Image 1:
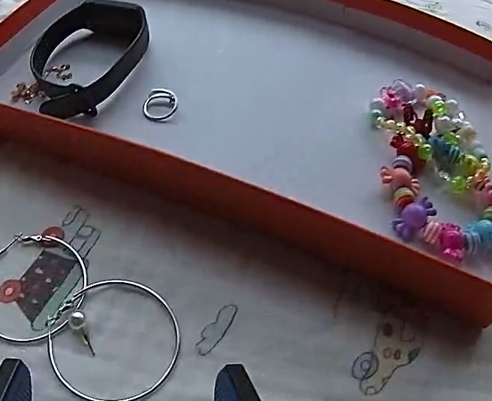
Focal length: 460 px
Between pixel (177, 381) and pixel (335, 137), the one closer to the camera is pixel (177, 381).
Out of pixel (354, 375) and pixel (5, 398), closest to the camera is pixel (5, 398).
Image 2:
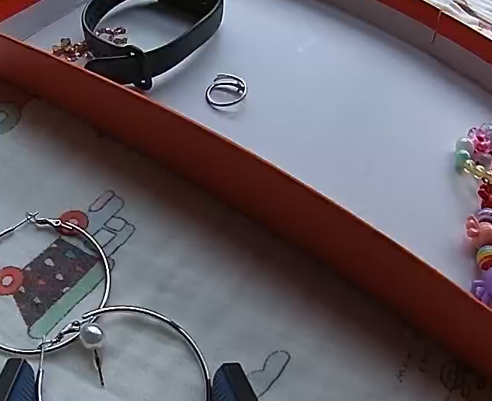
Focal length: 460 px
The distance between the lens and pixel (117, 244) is 0.148 m.
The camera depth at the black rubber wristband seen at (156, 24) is 0.233 m.
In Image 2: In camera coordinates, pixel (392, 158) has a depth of 0.196 m.
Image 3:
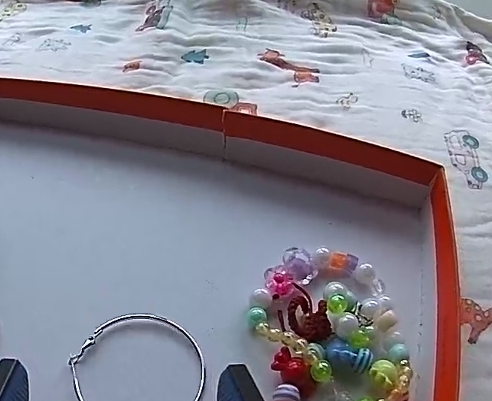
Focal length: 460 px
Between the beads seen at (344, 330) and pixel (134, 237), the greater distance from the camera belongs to pixel (134, 237).
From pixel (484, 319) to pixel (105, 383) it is 0.174 m.
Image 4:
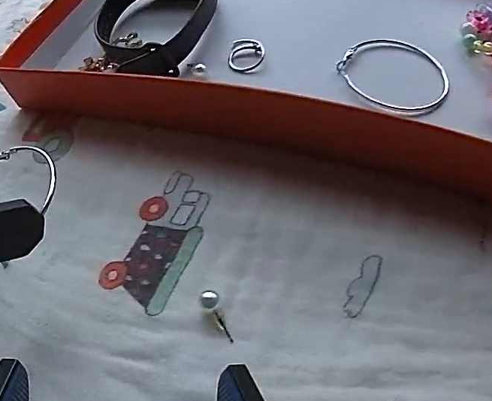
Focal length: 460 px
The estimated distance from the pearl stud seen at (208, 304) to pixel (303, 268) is 0.033 m.
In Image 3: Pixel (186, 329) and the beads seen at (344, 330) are 0.062 m apart.
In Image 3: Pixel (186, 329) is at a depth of 0.176 m.
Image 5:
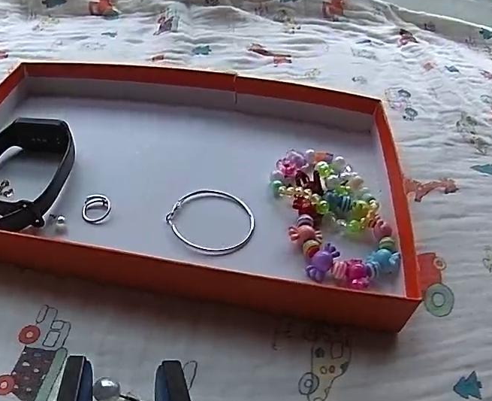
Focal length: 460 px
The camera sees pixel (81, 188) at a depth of 0.283 m.
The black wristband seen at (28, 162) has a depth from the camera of 0.298 m.
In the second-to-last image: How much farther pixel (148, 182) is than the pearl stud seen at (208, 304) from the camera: 0.037 m.
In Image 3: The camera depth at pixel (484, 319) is 0.197 m.
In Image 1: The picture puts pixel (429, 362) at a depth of 0.165 m.
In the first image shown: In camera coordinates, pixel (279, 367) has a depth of 0.160 m.
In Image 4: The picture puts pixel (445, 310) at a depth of 0.135 m.
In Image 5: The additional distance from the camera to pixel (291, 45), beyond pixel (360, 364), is 0.244 m.
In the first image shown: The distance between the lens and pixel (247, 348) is 0.163 m.
